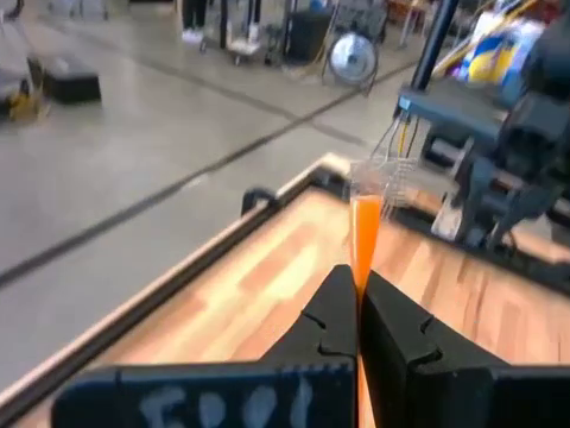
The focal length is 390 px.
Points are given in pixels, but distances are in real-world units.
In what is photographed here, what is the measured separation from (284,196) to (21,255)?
1505mm

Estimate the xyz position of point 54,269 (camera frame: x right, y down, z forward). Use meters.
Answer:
(-0.970, 0.235, 1.725)

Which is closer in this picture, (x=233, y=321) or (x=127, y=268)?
(x=233, y=321)

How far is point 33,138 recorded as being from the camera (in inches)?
100.56

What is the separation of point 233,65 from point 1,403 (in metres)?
4.373

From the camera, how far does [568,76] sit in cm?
35.9

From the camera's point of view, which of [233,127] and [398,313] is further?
[233,127]

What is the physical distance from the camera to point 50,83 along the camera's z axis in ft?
9.775

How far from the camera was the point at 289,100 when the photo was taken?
369.7 cm

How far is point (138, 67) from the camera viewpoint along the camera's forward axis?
3.851 metres

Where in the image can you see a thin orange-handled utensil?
(365, 238)

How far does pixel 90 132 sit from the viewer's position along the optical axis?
272.1 cm

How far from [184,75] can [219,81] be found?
1.100ft

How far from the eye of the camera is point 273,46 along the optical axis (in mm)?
4450

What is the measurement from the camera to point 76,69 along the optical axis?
119.97 inches

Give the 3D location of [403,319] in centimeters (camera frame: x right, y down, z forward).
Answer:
(2.3, 2.0, 7.2)

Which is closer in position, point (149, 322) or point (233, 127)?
point (149, 322)

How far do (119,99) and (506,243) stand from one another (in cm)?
318.4
